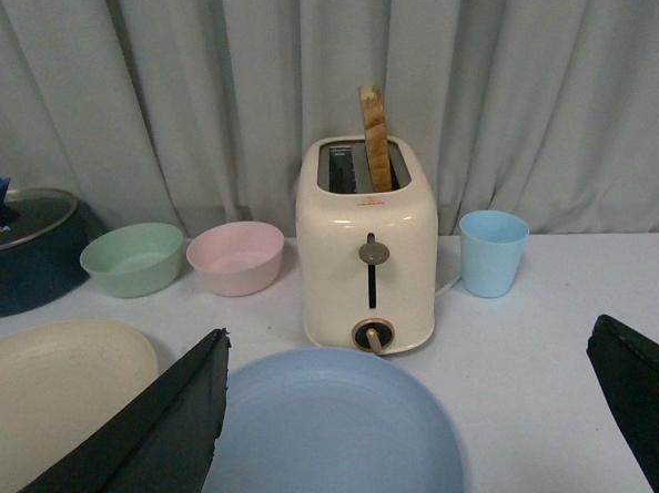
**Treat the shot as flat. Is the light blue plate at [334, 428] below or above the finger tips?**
below

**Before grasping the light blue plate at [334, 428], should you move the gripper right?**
no

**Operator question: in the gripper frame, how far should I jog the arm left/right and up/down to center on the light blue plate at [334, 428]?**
0.026 metres to the left, 0.253 metres down

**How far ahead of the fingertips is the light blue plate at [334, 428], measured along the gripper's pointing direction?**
0.158 metres

